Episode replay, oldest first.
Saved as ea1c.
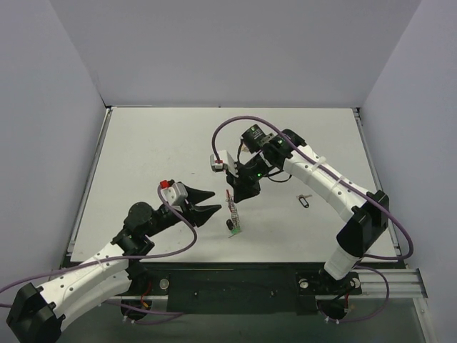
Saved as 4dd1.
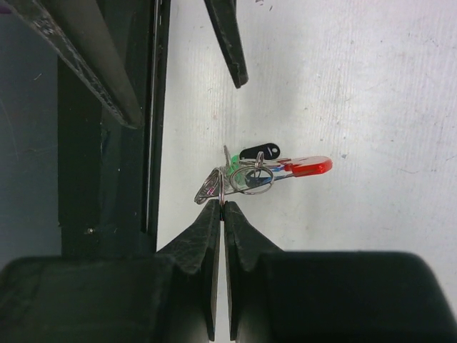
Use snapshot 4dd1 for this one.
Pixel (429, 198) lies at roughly 30.3 centimetres from the camera.
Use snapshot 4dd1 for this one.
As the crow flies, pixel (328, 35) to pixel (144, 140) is 25.2 centimetres.
